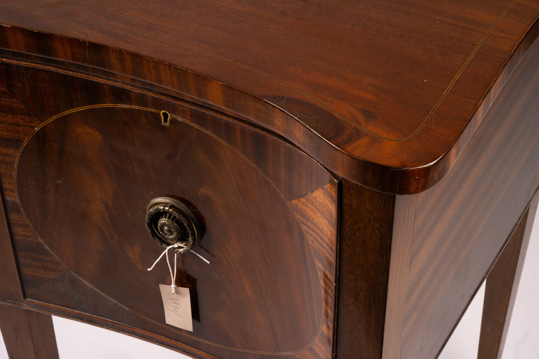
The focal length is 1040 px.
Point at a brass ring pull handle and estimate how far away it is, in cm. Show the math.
Pixel: (172, 224)
Opposite edges: (149, 203), (196, 245)
Size in pixels = √((196 - 149)² + (245 - 203)²) = 63 px
Real size ≈ 5.6 cm
Distance from the camera = focal length × real size / size in pixels = 1040 × 5.6 / 63 = 92.4 cm
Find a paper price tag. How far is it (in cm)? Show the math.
Pixel: (177, 307)
Opposite edges: (168, 285), (186, 330)
Size in pixels = √((186 - 168)² + (330 - 285)²) = 48 px
Real size ≈ 4.6 cm
Distance from the camera = focal length × real size / size in pixels = 1040 × 4.6 / 48 = 99.7 cm
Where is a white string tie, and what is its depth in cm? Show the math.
Pixel: (175, 259)
Opposite edges: (170, 286), (186, 246)
Size in pixels = √((186 - 170)² + (286 - 246)²) = 43 px
Real size ≈ 4.0 cm
Distance from the camera = focal length × real size / size in pixels = 1040 × 4.0 / 43 = 96.7 cm
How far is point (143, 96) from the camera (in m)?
0.899
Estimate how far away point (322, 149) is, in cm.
80.2
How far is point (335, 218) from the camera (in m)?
0.857
